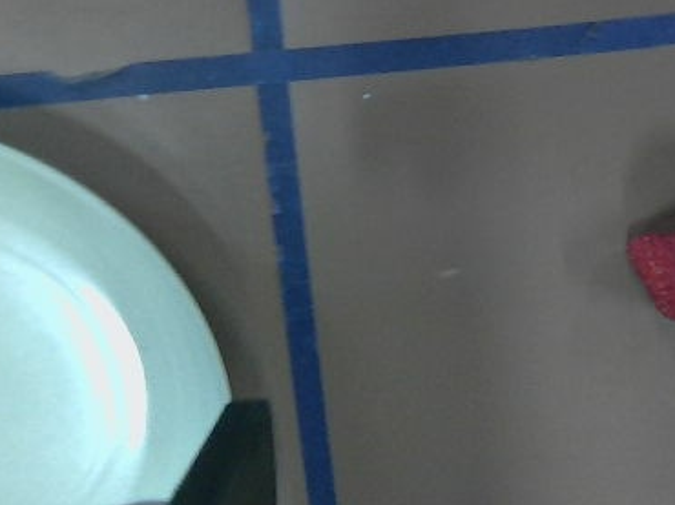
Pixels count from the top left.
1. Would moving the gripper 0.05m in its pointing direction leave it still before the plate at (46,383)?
Yes.
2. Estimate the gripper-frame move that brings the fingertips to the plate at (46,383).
0.146m to the left / 0.038m down / 0.101m forward.
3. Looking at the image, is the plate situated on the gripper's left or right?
Left.
